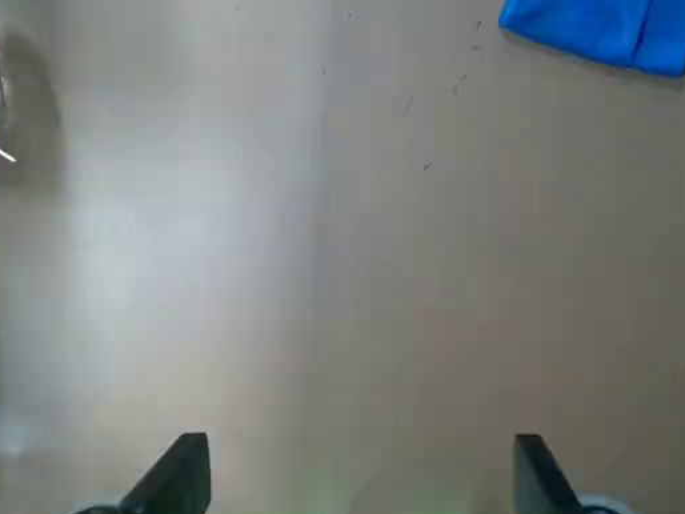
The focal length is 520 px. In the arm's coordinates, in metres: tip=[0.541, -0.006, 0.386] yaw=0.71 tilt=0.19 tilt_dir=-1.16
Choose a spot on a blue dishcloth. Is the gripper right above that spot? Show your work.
Blue dishcloth: pixel (624, 1)
Spot straight below the gripper: (407, 201)
Error right in the picture ≈ 0.187 m
Error up in the picture ≈ 0.178 m
Picture right, in the arm's axes = (cos(yaw), sin(yaw)) = (cos(0.71), sin(0.71)) = (0.758, 0.652)
Picture up, in the arm's axes = (-sin(yaw), cos(yaw)) = (-0.652, 0.758)
Move = error right × picture right + error up × picture up = 0.187 × (0.758, 0.652) + 0.178 × (-0.652, 0.758) = (0.026, 0.257) m
New position = tip + move = (0.541, -0.006) + (0.026, 0.257) = (0.567, 0.251) m
Distance to move = √(0.026² + 0.257²) = 0.258 m
Lined up (within 0.02 m)? 0.258 ≥ 0.02, so no
